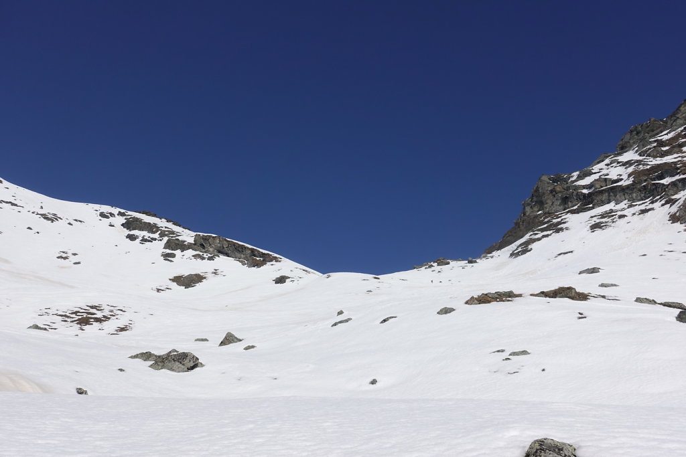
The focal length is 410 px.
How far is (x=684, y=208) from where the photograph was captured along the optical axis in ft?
188

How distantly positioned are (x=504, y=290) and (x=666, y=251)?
982 inches

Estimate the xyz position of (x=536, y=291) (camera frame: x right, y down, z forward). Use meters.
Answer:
(16.12, 5.24, 34.09)

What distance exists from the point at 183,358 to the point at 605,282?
35.1 metres

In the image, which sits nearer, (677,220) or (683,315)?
(683,315)

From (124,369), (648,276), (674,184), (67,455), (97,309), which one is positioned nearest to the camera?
(67,455)

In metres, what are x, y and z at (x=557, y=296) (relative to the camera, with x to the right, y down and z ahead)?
(15.42, 4.86, 29.45)

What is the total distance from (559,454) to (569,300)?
2316cm

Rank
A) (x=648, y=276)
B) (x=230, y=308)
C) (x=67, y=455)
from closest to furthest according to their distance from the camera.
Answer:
(x=67, y=455)
(x=648, y=276)
(x=230, y=308)

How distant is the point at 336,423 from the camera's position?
9.81 meters

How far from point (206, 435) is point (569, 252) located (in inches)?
2639

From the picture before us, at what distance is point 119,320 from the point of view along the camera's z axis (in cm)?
4434

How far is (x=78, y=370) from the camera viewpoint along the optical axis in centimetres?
2027

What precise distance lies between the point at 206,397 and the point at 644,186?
86455mm

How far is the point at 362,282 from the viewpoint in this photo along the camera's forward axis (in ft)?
200

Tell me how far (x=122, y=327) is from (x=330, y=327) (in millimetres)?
23555

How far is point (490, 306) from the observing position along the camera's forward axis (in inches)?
1035

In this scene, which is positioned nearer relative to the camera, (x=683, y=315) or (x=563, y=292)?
(x=683, y=315)

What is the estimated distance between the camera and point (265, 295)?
6456 cm

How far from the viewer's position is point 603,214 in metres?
75.9

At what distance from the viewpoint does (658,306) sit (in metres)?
25.7

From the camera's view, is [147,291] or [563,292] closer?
[563,292]

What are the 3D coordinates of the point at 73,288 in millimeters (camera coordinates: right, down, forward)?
(-36331, 8124, 55250)
